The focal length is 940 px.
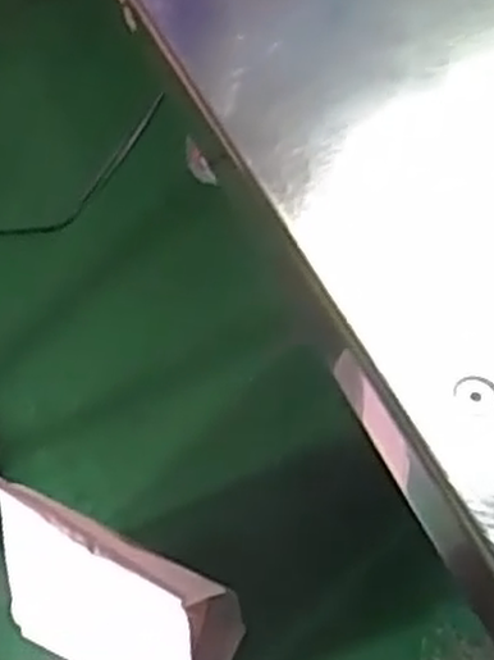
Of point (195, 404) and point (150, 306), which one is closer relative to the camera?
point (195, 404)

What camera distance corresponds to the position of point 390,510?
3.699 feet

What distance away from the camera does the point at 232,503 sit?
1.139 meters

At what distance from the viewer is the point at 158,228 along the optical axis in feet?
4.344

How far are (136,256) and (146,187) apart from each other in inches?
4.49

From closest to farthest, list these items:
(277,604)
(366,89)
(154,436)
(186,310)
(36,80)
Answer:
(366,89)
(277,604)
(154,436)
(186,310)
(36,80)

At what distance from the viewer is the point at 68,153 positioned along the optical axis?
1794mm

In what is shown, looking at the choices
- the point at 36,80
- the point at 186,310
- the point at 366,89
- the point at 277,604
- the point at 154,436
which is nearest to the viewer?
the point at 366,89

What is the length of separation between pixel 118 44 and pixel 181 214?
1.642 ft

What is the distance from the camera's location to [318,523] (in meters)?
1.135

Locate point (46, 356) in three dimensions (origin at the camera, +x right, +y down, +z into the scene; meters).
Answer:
(-0.316, 0.039, 1.516)

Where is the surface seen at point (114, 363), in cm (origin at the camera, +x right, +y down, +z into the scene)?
(-19.8, 4.7, 143.2)

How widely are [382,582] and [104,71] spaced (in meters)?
1.054

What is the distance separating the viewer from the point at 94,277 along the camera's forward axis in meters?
1.443

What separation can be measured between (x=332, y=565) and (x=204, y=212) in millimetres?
473

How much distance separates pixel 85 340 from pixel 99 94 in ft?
1.667

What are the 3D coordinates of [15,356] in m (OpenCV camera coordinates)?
(-0.373, 0.040, 1.554)

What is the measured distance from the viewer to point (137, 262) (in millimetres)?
1377

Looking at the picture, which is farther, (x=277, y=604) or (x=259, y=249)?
(x=259, y=249)

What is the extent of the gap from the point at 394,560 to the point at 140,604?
1.256 ft

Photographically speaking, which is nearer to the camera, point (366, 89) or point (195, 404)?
point (366, 89)

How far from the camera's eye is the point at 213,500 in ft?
3.708

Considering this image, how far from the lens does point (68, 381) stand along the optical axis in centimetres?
149.2
